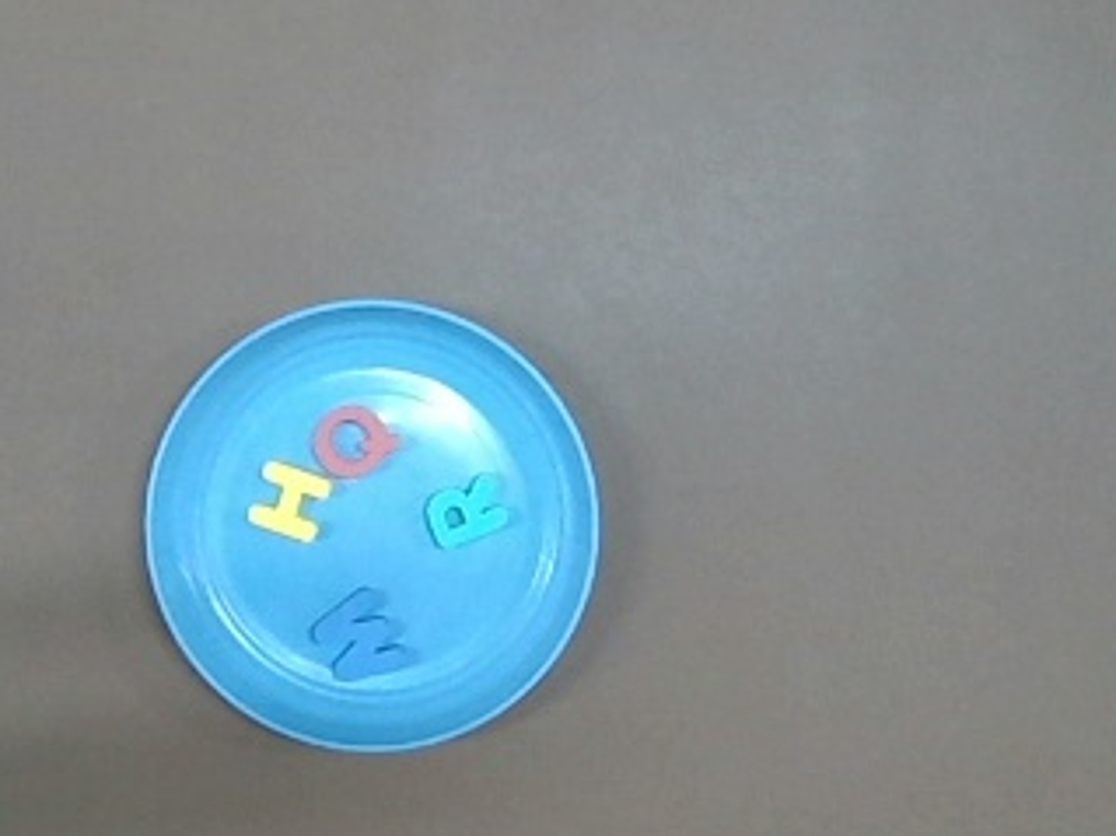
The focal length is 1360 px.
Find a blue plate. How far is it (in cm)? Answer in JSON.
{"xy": [372, 522], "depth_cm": 60.8}
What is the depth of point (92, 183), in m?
0.609
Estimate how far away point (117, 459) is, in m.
0.610
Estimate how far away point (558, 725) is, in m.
0.613
